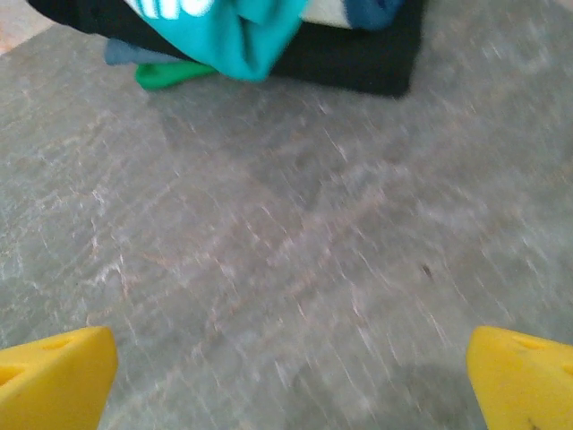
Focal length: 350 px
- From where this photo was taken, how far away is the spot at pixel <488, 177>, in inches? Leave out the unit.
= 7.6
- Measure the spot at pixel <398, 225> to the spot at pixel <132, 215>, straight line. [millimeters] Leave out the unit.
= 187
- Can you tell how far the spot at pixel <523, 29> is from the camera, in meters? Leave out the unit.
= 0.229
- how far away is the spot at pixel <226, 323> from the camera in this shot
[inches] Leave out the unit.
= 7.9
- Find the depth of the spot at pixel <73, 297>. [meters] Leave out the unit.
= 0.239
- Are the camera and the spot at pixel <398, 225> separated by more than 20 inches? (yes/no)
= no
